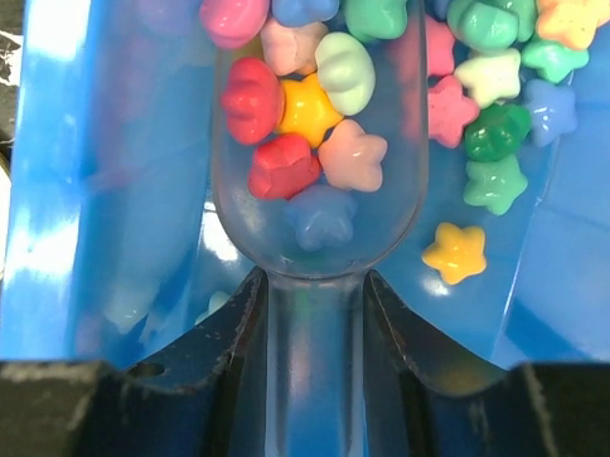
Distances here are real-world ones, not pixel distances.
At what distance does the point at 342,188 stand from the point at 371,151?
0.045 feet

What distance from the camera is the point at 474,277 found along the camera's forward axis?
210mm

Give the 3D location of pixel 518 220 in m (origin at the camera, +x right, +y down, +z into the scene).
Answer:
(0.090, -0.003, 0.205)

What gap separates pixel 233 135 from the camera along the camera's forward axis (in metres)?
0.14

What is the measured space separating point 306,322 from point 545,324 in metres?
0.12

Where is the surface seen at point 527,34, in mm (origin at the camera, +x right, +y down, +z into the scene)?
(76, -66, 163)

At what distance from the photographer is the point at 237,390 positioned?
82 millimetres

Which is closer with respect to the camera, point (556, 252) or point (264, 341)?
point (264, 341)

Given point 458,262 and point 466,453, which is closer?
point 466,453

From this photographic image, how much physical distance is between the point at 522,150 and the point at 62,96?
16.9 centimetres

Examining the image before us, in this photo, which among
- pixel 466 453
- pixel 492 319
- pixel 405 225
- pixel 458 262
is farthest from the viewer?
pixel 492 319

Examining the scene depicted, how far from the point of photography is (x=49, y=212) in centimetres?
8.8

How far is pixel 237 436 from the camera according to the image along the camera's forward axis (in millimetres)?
84

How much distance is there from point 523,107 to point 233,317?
0.415 feet

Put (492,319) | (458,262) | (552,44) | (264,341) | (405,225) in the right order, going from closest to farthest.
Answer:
(264,341), (405,225), (552,44), (458,262), (492,319)

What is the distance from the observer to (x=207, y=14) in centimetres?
12.9

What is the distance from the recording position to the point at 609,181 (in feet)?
0.55

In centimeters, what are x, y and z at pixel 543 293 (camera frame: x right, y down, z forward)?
(9.7, 2.7, 19.7)

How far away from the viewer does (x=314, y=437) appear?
12.9cm

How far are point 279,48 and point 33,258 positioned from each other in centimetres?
8.5

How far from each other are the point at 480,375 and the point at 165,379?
0.05 meters

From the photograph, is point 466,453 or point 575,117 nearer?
point 466,453

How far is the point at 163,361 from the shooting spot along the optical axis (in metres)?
0.08
